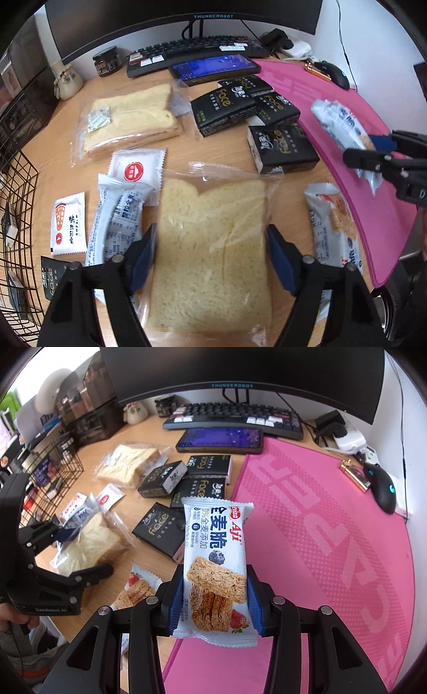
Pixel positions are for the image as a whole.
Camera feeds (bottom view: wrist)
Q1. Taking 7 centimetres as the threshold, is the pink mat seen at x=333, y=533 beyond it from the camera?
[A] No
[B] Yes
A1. [B]

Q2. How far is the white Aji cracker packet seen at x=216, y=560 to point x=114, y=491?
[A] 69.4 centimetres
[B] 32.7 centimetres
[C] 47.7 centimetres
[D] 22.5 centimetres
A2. [D]

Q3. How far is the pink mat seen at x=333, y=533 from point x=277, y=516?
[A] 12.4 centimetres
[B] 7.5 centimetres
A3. [B]

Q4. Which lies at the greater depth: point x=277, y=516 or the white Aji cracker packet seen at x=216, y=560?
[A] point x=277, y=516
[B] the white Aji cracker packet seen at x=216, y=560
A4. [A]

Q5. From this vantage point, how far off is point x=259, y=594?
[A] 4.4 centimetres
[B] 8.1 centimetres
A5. [B]

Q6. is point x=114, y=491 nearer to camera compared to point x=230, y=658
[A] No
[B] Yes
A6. [A]

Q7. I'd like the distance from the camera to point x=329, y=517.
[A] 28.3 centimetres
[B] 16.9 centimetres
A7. [B]

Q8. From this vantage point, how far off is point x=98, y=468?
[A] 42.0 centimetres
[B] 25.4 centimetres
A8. [B]

